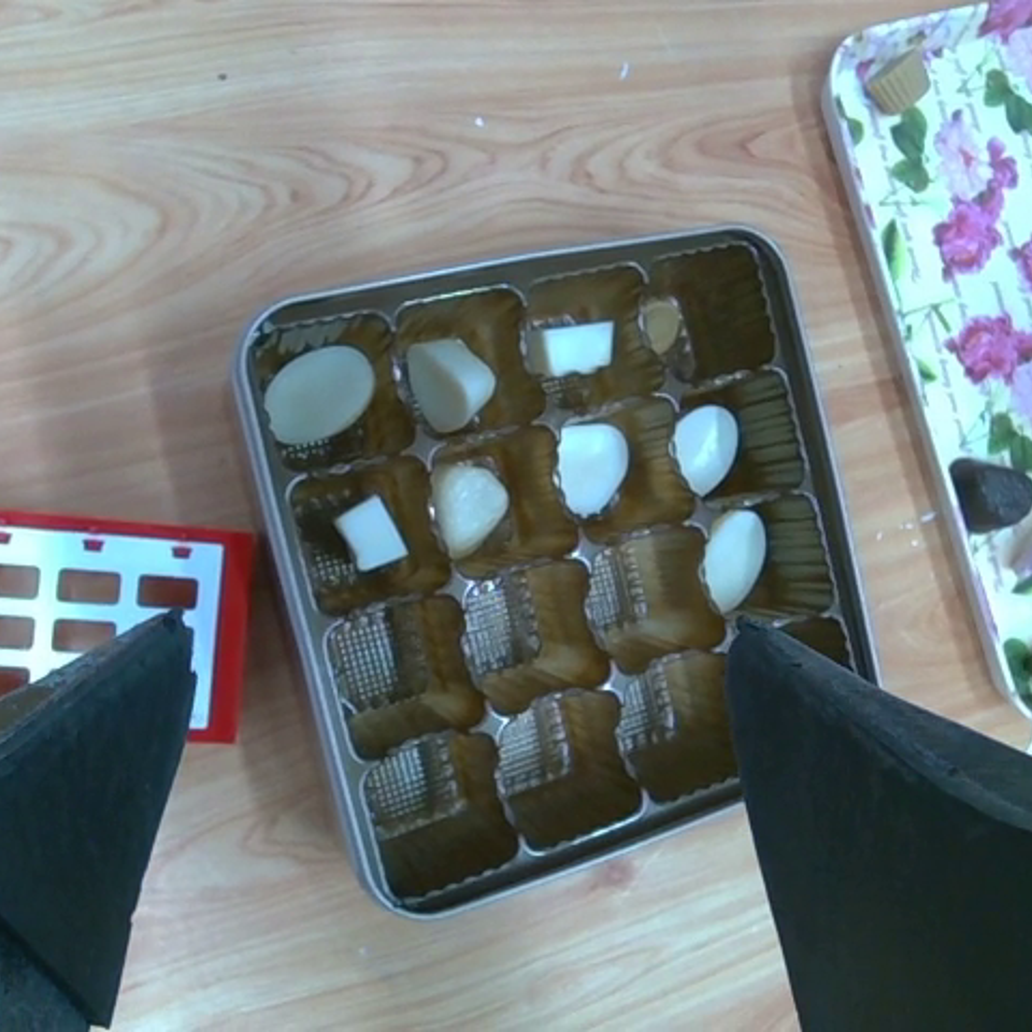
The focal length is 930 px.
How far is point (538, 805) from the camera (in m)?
0.305
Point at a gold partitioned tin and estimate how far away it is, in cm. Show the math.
Location: (514, 667)
Endpoints: (490, 264), (639, 840)
Apparent size = sqrt((639 - 490)^2 + (840 - 264)^2) = 595 px
Real size: about 18.3 cm
Distance from the camera = focal length * real size / apparent size = 930 * 18.3 / 595 = 28.6 cm
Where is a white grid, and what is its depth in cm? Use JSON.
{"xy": [16, 547], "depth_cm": 26.0}
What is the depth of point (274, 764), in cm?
31.0
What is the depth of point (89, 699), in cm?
10.7
